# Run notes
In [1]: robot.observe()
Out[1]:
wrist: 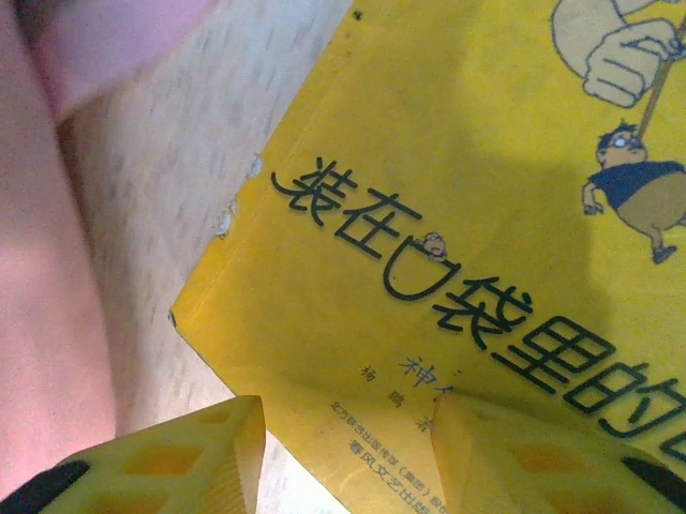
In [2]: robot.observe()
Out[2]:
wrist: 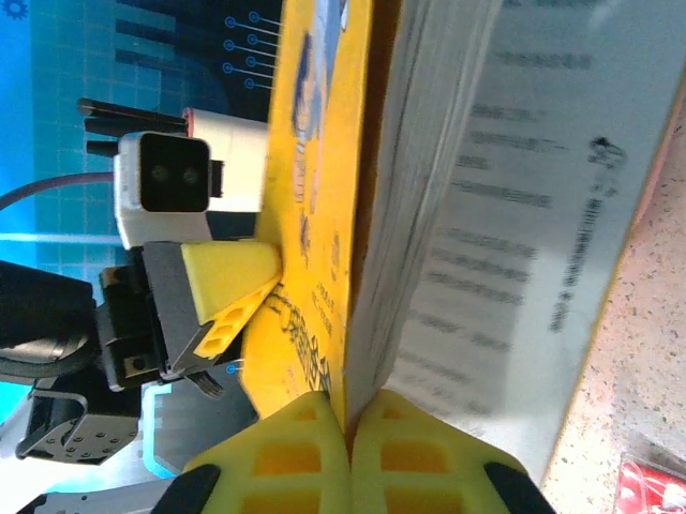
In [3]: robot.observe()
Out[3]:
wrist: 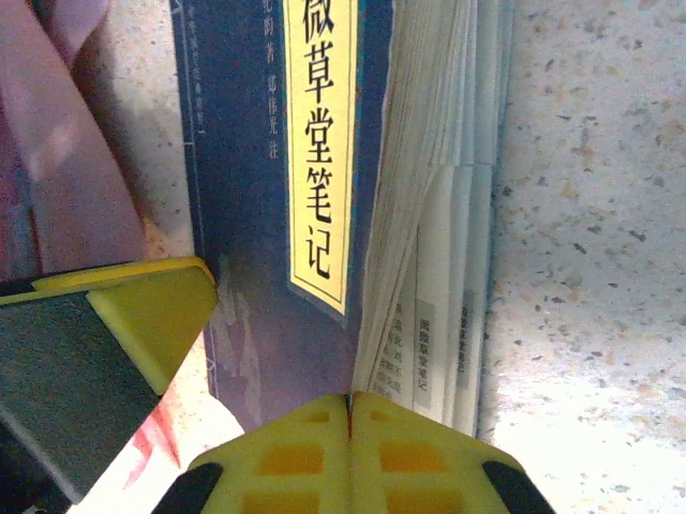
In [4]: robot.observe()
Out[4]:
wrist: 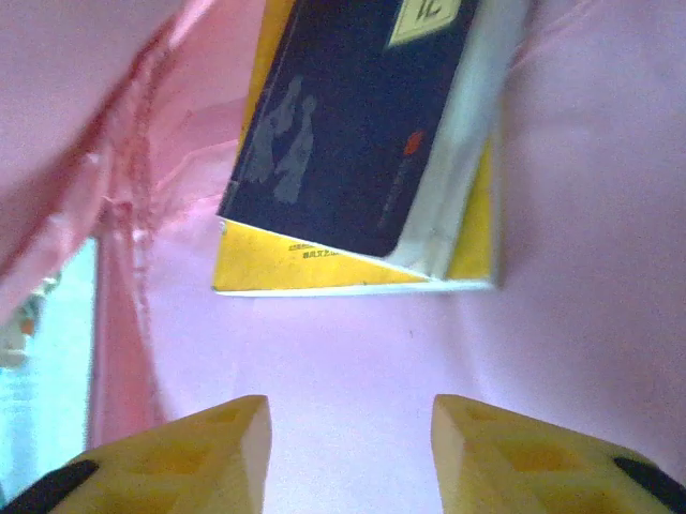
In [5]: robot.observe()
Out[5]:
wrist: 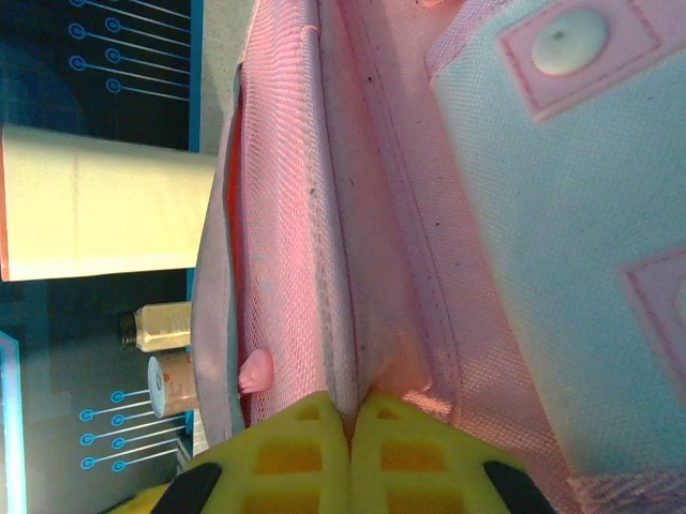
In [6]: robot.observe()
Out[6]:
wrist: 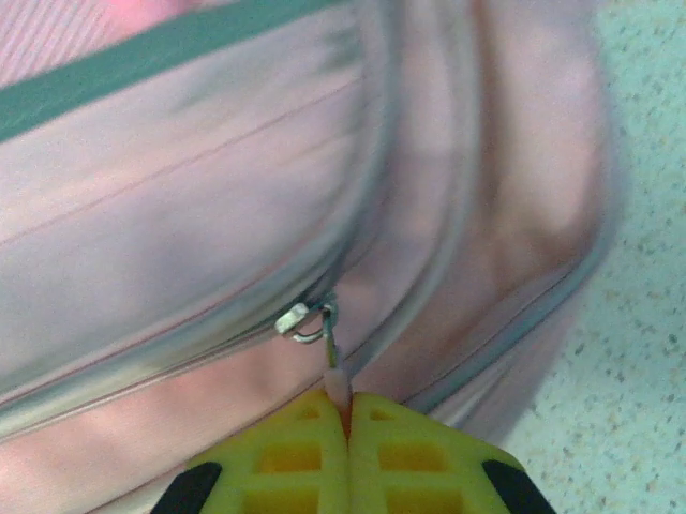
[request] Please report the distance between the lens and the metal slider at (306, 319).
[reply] Roughly 0.161 m from the viewpoint.
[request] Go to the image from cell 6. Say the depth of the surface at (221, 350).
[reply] It's about 0.162 m away.
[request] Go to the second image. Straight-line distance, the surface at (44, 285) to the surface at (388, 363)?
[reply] Looks like 0.238 m.
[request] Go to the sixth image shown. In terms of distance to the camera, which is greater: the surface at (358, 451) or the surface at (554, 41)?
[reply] That's the surface at (554, 41).
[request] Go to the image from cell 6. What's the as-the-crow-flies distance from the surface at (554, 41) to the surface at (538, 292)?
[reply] I get 0.103 m.
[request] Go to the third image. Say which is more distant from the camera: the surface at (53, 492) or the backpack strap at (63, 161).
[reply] The backpack strap at (63, 161) lies farther out.
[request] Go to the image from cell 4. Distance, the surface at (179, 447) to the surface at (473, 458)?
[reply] Roughly 0.049 m in a straight line.
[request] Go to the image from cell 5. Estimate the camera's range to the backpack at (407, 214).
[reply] Maybe 0.119 m.
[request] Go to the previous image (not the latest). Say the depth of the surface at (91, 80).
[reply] 0.521 m, roughly.
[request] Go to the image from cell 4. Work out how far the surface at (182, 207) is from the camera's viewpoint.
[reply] The camera is 0.262 m from the surface at (182, 207).
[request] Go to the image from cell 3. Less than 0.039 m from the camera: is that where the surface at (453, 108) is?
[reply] No.
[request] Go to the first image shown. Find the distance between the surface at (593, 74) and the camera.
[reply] Estimated at 0.071 m.
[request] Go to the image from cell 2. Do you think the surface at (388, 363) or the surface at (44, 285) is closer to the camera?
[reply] The surface at (388, 363) is closer to the camera.
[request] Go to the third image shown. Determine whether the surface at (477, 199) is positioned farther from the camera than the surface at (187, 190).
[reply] No.
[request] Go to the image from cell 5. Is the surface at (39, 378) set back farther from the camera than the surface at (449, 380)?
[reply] Yes.
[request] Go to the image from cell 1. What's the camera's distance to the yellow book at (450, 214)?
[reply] About 0.083 m from the camera.
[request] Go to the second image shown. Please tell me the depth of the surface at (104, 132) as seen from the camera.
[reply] About 0.503 m from the camera.
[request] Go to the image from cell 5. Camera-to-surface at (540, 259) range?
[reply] Somewhere near 0.091 m.
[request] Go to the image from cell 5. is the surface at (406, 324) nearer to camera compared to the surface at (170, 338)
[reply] Yes.
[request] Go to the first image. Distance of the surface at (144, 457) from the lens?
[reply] Looks like 0.069 m.
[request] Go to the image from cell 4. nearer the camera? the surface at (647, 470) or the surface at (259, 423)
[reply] The closer one is the surface at (647, 470).
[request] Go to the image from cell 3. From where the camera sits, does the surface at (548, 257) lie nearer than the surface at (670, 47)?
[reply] No.
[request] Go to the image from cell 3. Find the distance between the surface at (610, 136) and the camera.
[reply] Close to 0.093 m.
